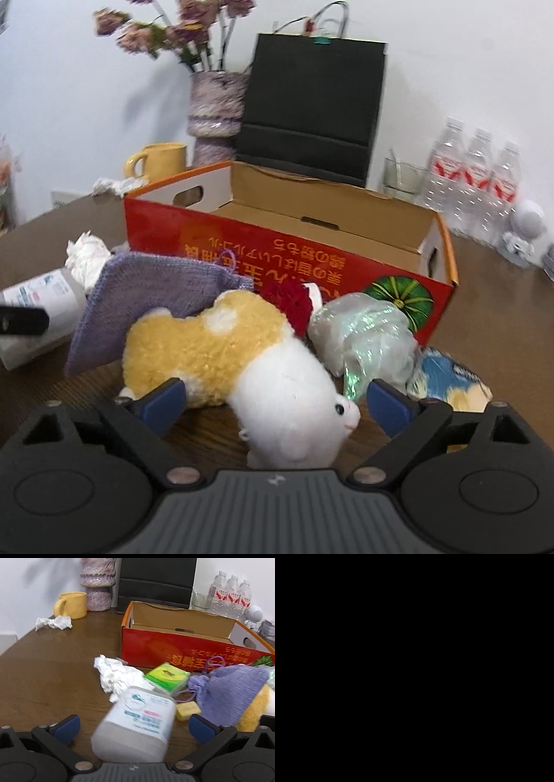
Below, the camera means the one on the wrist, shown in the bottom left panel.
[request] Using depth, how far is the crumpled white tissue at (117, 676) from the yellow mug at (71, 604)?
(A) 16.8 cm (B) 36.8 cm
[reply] B
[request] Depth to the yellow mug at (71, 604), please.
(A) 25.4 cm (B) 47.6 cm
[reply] B
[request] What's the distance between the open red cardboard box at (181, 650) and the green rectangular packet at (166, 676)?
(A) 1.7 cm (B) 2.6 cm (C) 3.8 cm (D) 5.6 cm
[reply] D
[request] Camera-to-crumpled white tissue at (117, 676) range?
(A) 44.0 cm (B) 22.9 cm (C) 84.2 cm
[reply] B
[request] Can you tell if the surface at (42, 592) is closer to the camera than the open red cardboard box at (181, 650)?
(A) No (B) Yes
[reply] A
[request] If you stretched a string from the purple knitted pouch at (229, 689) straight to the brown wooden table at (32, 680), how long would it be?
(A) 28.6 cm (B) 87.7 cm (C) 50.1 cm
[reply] A
